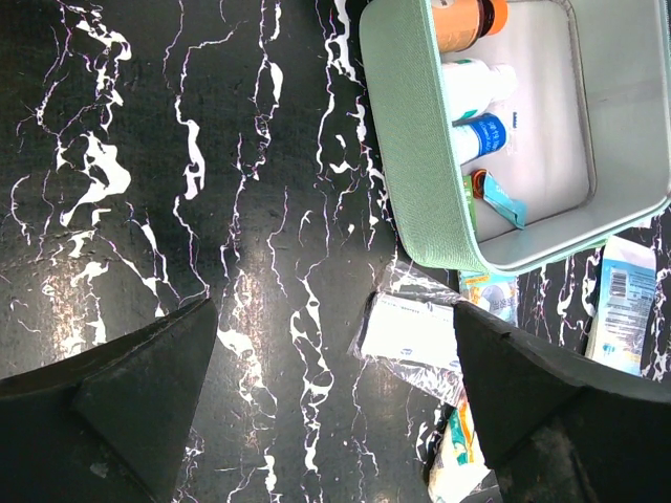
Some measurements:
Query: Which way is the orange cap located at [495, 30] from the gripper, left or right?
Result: right
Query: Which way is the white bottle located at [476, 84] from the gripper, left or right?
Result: right
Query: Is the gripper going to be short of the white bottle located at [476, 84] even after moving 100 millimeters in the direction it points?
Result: Yep.
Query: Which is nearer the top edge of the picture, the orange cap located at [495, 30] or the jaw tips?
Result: The orange cap located at [495, 30].
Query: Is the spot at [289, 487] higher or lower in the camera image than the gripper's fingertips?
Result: Lower.
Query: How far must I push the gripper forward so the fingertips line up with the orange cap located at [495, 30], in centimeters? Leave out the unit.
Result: 26.9
